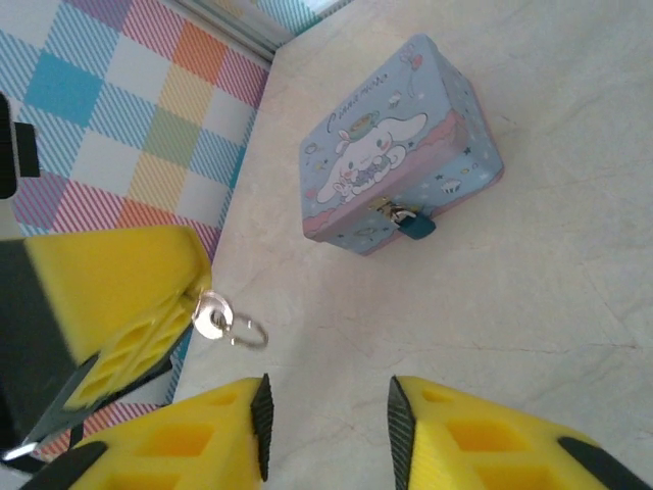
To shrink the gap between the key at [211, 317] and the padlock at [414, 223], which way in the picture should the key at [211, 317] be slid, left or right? right
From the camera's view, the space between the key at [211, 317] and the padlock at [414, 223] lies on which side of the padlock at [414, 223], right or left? left
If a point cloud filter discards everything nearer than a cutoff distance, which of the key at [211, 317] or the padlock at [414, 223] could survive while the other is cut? the padlock
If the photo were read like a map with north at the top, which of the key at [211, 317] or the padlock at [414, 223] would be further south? the key
